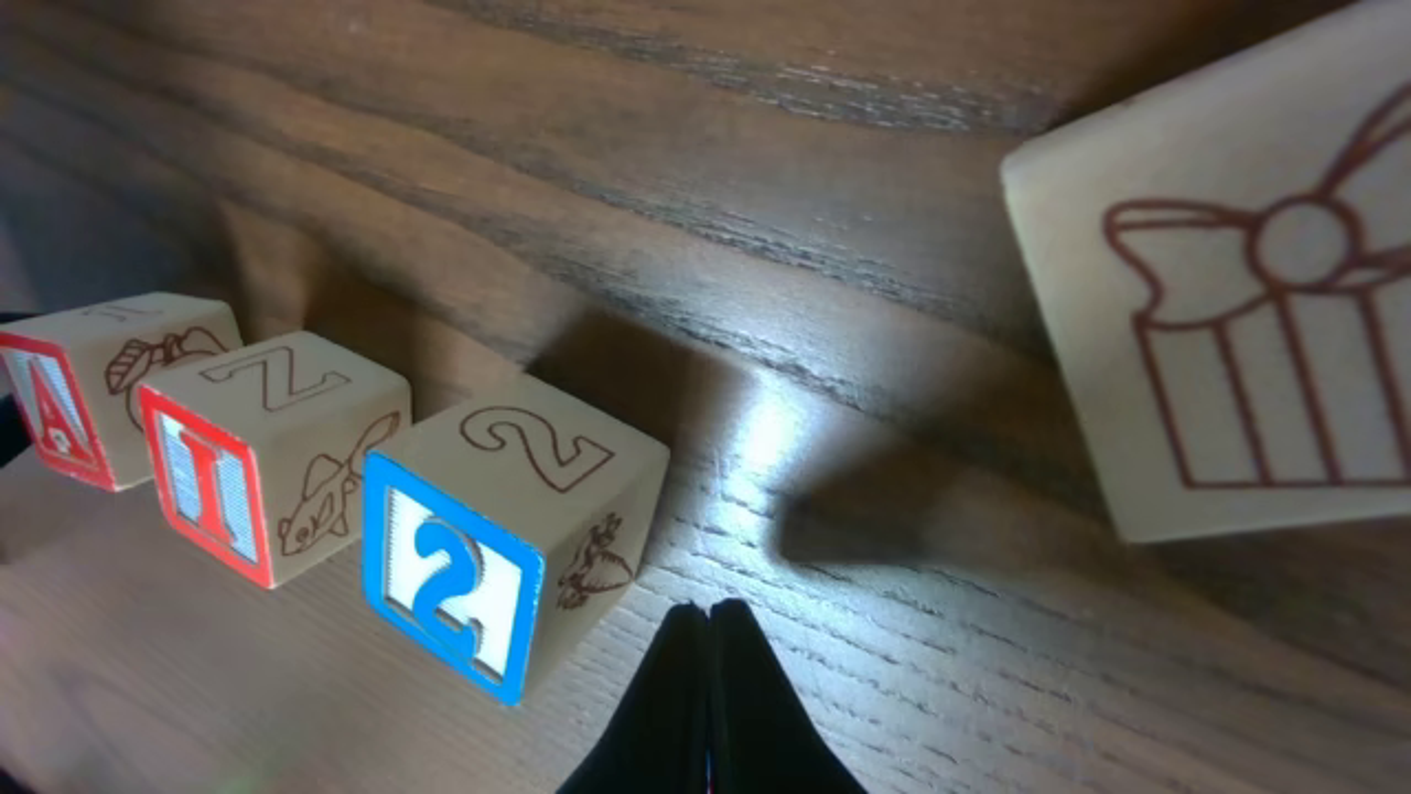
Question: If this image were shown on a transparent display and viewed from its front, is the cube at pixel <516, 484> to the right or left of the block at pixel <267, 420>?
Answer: right

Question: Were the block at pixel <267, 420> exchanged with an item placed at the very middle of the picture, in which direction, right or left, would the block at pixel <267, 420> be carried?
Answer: right

